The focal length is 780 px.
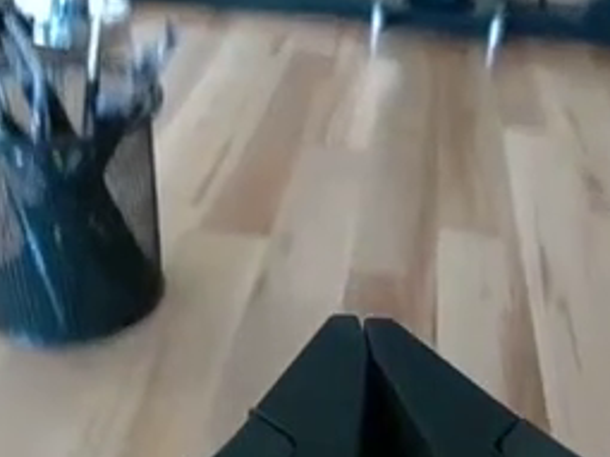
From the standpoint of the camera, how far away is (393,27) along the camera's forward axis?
2.322 ft

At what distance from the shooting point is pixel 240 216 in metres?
0.42

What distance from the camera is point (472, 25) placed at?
69.6 cm

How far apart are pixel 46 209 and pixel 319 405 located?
9.34 inches

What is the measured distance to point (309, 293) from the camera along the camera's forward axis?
366mm

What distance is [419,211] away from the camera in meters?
0.43

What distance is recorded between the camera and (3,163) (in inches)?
10.91

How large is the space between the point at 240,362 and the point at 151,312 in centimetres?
5.1

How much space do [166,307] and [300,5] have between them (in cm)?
45.2

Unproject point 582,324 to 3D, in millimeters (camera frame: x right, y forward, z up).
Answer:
(127, 356, -44)

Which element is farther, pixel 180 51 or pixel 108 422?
pixel 180 51

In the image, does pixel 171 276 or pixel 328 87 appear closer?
pixel 171 276

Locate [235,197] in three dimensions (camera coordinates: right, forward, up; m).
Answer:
(-0.039, 0.436, 0.017)

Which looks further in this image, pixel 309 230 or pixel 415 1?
pixel 415 1

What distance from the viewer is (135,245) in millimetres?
326

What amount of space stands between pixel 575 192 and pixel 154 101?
0.27 metres

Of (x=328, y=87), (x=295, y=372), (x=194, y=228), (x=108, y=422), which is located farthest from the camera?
(x=328, y=87)

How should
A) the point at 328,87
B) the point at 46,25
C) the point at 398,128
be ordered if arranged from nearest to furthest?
the point at 398,128 < the point at 328,87 < the point at 46,25

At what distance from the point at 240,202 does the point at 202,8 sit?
35.9 centimetres

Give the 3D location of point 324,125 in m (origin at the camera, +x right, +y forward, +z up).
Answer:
(0.013, 0.524, 0.069)

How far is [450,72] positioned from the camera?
622 mm

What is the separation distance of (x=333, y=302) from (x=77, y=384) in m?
0.12

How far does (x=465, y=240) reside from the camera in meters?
0.41
